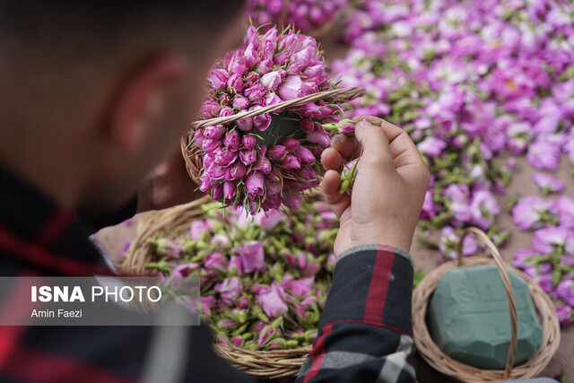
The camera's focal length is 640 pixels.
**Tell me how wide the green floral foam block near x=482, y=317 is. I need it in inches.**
5.8 in

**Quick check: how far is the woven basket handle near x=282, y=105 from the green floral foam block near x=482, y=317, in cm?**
40.4 cm

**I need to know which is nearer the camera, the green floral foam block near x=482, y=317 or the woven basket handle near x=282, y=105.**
the woven basket handle

